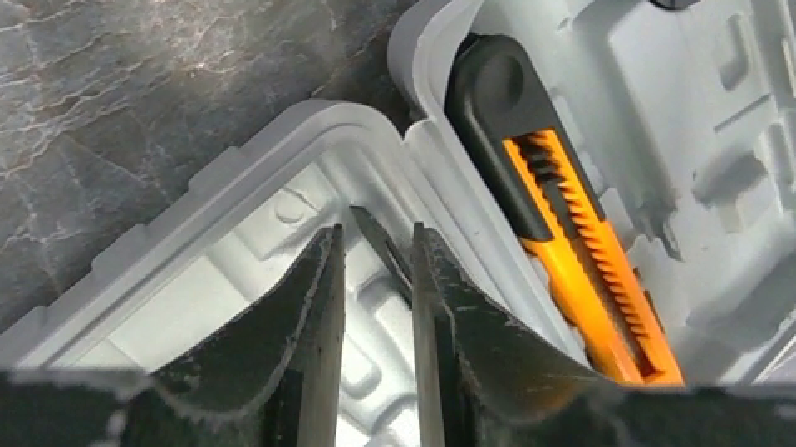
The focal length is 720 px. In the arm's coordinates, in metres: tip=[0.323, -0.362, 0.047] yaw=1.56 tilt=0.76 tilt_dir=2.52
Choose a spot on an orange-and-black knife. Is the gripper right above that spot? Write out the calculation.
Orange-and-black knife: pixel (577, 255)
Where the gripper would land: (335, 216)
Offset right in the picture ≈ 0.072 m
Offset up in the picture ≈ -0.024 m
Picture right, in the arm's axes = (cos(yaw), sin(yaw)) = (cos(1.56), sin(1.56)) = (0.011, 1.000)
Picture up, in the arm's axes = (-sin(yaw), cos(yaw)) = (-1.000, 0.011)
Move = offset right × picture right + offset up × picture up = 0.072 × (0.011, 1.000) + (-0.024) × (-1.000, 0.011) = (0.025, 0.072) m
Goal = tip + move = (0.323, -0.362) + (0.025, 0.072) = (0.348, -0.290) m
Length of the move = √(0.025² + 0.072²) = 0.076 m
Lined up (within 0.02 m)? 0.076 ≥ 0.02, so no
